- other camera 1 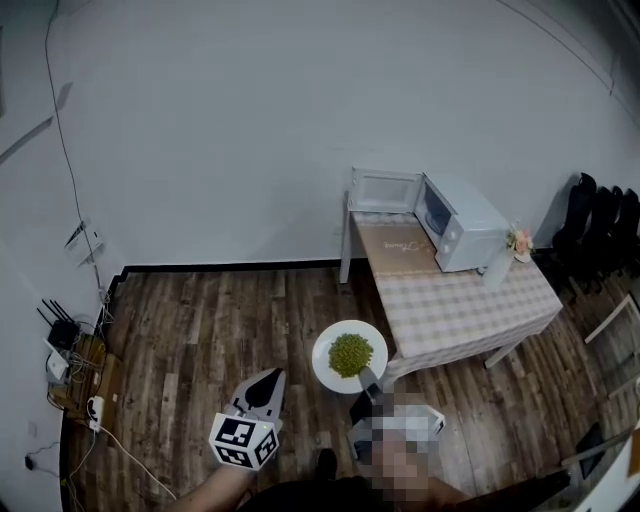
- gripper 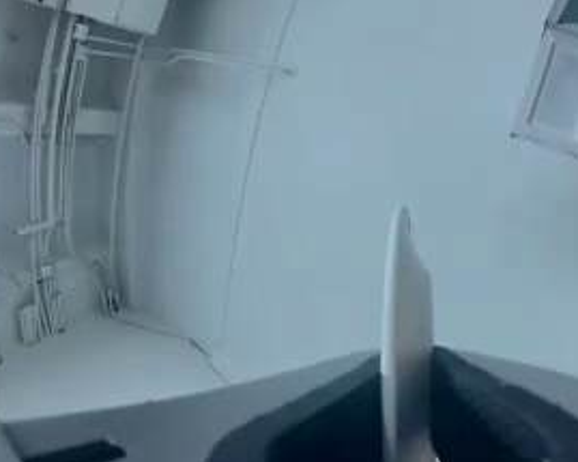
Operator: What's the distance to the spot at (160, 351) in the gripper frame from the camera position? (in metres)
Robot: Around 2.11 m.
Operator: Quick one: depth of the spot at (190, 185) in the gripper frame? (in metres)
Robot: Around 1.93 m.
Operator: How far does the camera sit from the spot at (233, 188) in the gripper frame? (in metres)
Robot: Around 1.77 m.
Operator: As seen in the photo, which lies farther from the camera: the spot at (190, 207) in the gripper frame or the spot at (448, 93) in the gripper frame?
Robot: The spot at (190, 207) in the gripper frame.
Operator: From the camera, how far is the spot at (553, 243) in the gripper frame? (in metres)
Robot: Around 0.97 m.
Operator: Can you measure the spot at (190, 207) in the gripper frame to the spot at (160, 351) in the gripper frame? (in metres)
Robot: Around 0.93 m.
